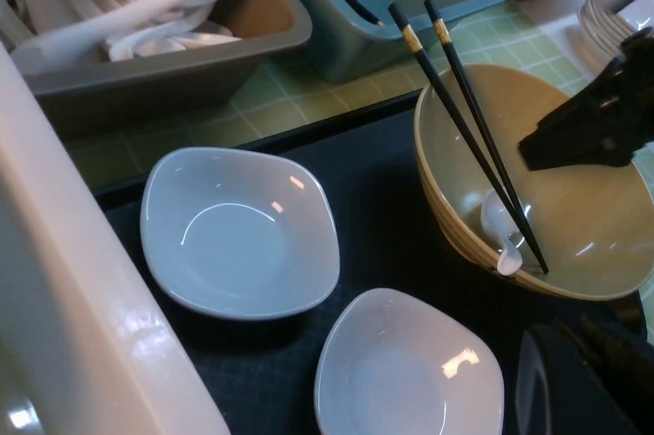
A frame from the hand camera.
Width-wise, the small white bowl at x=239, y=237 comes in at 0.126 metres.
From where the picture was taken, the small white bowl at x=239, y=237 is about 0.392 metres away.
